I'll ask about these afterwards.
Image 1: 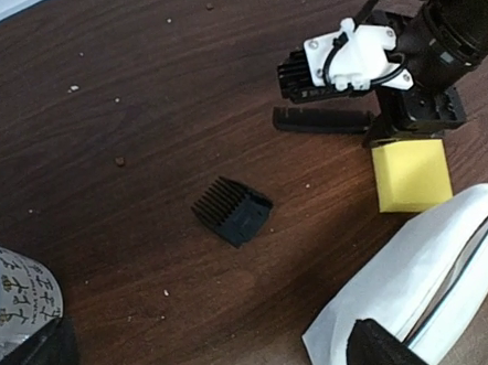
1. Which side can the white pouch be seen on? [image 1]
right
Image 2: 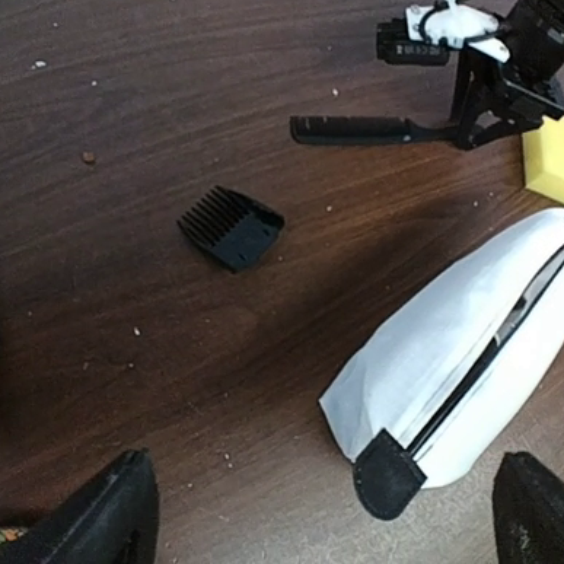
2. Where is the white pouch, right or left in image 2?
right
